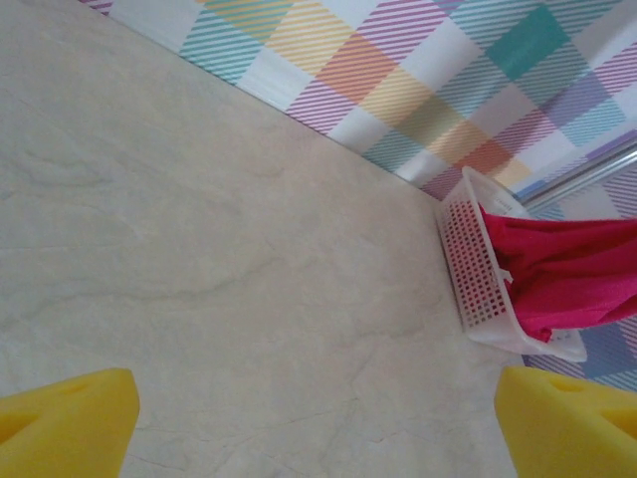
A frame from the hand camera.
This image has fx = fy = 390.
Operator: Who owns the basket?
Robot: Can't tell from the photo.
Operator: In three-dimensional space, how far apart are the red cloth near (568, 273) and the basket near (467, 264)?
Robot: roughly 16.1 centimeters
Operator: How far is the basket near (467, 264) from where the picture was taken?
Robot: roughly 67.8 centimeters
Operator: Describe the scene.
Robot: A pale, marble-patterned surface fills most of the view, with a colourful checked pattern on white along the top and right. A white perforated basket holding bright pinkish-red fabric sits at the right, near a metal bar. Two yellow gripper fingers show at the bottom corners.
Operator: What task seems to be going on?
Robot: Possibly handling fabric in or near a basket.
